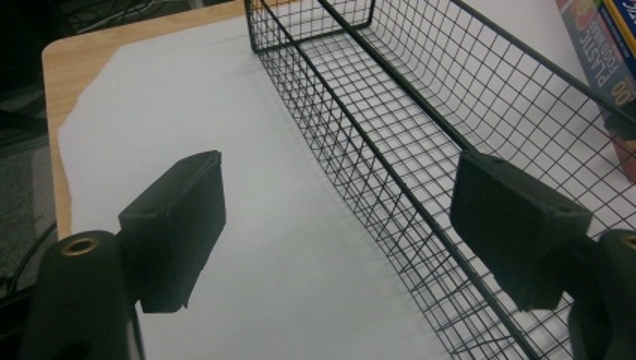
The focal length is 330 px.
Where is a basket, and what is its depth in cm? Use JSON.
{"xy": [410, 84], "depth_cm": 14.3}
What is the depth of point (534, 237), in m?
0.08
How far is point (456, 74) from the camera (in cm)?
33.6
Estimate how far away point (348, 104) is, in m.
0.31
